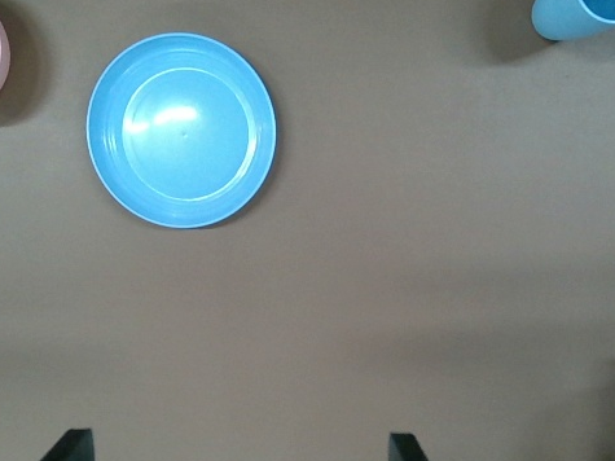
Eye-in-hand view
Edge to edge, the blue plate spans 8 in.
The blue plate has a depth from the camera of 21 in.
